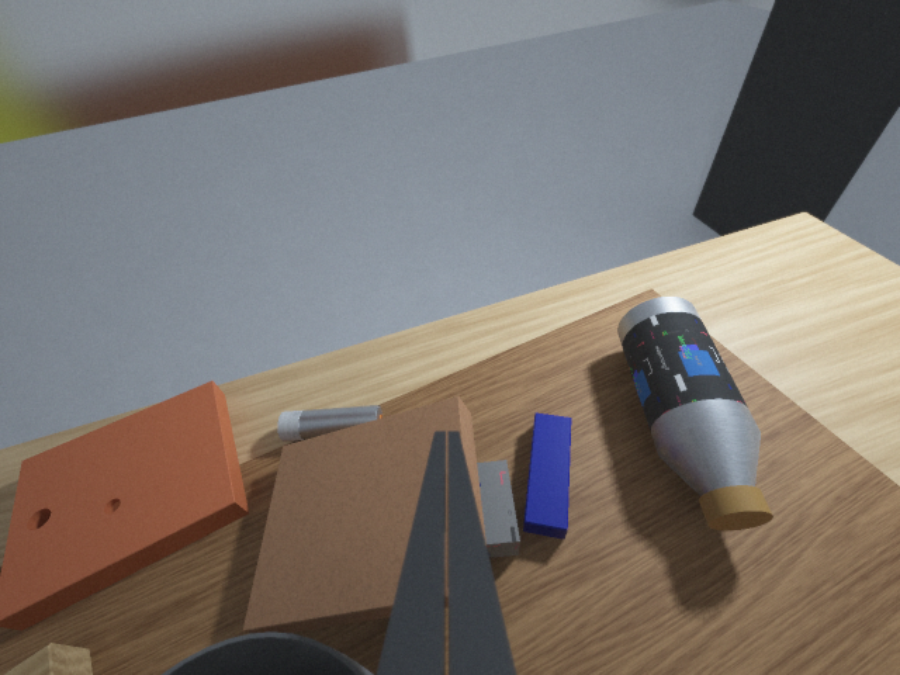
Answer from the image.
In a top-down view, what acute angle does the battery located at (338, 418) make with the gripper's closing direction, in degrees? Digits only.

1

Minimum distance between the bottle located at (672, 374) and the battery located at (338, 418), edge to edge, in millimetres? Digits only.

176

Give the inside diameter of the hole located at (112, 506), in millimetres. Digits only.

10

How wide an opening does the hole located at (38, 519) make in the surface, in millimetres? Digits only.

13

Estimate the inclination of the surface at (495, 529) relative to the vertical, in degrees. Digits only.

90

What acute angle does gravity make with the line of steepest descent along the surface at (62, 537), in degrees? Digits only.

90

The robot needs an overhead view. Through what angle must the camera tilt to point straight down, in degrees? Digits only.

42

